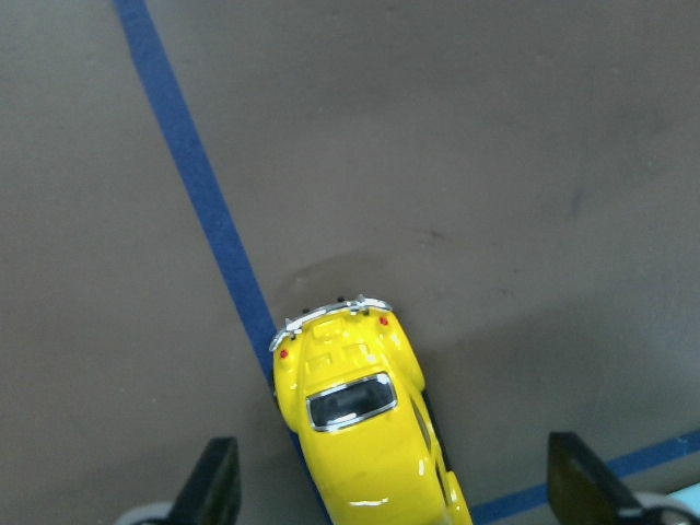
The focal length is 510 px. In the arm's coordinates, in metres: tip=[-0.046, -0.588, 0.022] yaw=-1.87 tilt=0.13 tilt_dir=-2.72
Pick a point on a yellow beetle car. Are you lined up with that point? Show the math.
Yellow beetle car: pixel (361, 439)
Going straight down, the gripper lands at: (389, 445)
Gap right in the picture ≈ -0.010 m
Gap up in the picture ≈ 0.012 m
Picture right, in the arm's axes = (cos(yaw), sin(yaw)) = (cos(-1.87), sin(-1.87)) = (-0.295, -0.956)
Picture up, in the arm's axes = (-sin(yaw), cos(yaw)) = (0.956, -0.295)
Move = gap right · picture right + gap up · picture up = -0.010 · (-0.295, -0.956) + 0.012 · (0.956, -0.295) = (0.014, 0.006) m
Goal = tip + move = (-0.046, -0.588) + (0.014, 0.006) = (-0.032, -0.582) m
Length of the move = √(0.014² + 0.006²) = 0.015 m
Lined up (within 0.02 m)? 0.015 < 0.02, so yes
